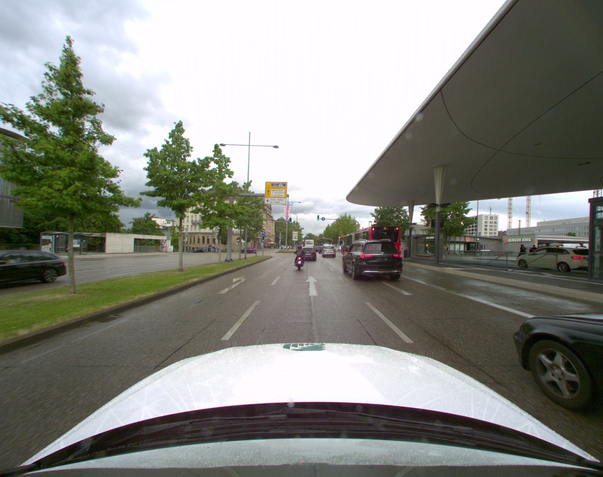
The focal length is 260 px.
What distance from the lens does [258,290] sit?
8973mm

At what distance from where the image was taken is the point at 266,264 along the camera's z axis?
2157 cm

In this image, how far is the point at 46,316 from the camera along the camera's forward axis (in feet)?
16.7

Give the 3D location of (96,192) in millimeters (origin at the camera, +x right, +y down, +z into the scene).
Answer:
(-5797, -1281, 7287)

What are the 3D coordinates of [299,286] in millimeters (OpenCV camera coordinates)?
(-76, 1828, 9799)

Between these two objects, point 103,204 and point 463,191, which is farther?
point 463,191

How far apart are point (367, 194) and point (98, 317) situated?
93.7 feet

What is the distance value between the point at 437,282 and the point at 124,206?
11.9 meters

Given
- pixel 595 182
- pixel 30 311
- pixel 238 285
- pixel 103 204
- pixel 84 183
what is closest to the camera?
pixel 30 311

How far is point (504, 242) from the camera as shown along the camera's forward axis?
5177 cm

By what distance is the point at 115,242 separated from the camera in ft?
129

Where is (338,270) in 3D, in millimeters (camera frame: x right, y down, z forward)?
(2223, 1959, 15557)

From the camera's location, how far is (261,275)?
1358cm

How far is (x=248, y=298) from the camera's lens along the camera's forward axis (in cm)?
768

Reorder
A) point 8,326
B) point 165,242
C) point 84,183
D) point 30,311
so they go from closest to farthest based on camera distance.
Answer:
point 8,326 < point 30,311 < point 84,183 < point 165,242

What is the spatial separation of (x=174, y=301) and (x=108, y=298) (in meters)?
1.72

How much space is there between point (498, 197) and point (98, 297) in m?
34.9

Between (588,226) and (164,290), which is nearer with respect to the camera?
(164,290)

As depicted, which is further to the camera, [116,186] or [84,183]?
[116,186]

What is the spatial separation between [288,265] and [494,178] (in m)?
18.2

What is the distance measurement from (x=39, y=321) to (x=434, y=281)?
12.3 m

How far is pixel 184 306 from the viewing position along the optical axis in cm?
662

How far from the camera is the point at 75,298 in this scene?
22.6 feet
